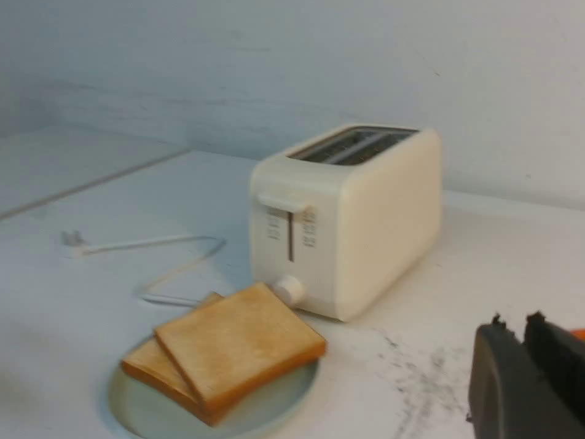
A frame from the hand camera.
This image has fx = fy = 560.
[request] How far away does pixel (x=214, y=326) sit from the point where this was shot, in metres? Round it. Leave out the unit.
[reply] 0.52
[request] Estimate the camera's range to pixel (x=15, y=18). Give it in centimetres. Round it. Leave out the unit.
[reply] 150
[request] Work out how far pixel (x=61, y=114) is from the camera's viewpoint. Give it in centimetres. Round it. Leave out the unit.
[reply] 156
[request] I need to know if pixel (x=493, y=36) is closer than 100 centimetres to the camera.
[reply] yes
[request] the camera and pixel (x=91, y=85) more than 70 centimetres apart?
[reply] yes
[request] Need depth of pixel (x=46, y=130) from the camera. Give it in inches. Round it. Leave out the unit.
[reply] 62
